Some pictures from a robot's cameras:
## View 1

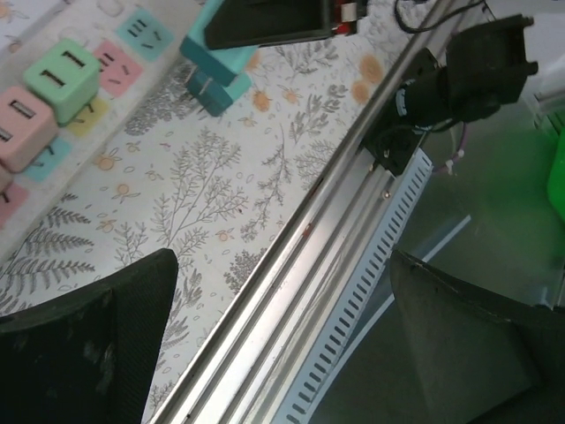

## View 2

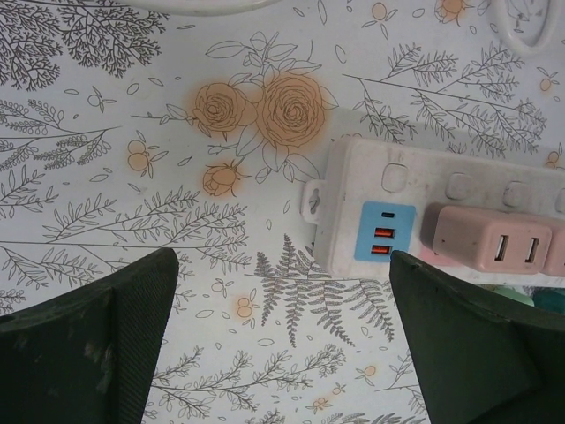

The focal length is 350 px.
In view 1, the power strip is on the left.
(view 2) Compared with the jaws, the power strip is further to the right in the image.
